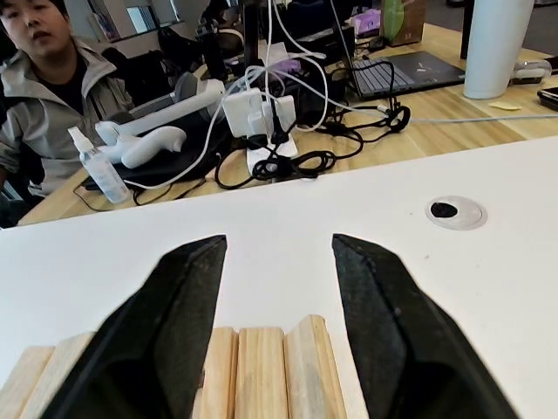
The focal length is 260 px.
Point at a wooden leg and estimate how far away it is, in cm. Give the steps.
Position in the image: (312, 379)
Opposite edges: (287, 371), (335, 366)
Size in pixels = √((335 − 287)² + (371 − 366)²) = 48 px
True size ≈ 3.5 cm
Depth = focal length × true size ÷ size in pixels = 260 × 3.5 ÷ 48 = 19.0 cm
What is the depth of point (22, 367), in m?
0.236
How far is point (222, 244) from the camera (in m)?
0.096
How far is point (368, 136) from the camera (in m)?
0.478
